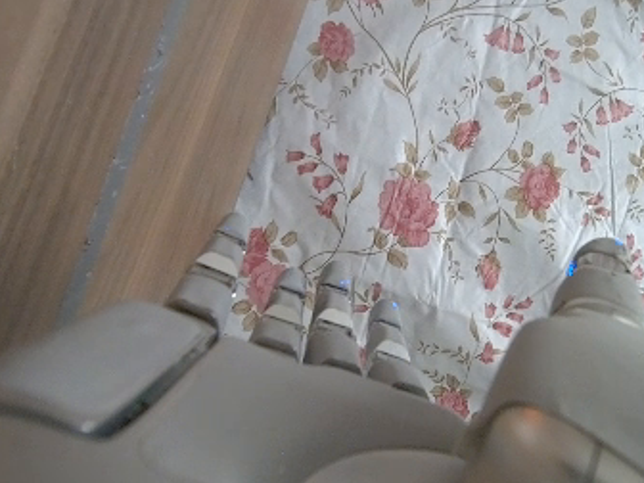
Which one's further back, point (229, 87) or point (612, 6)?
point (612, 6)
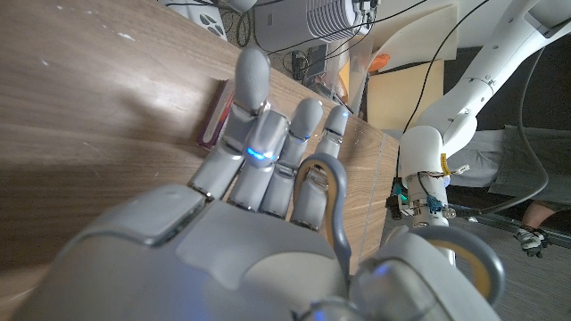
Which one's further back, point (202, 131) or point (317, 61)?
point (317, 61)
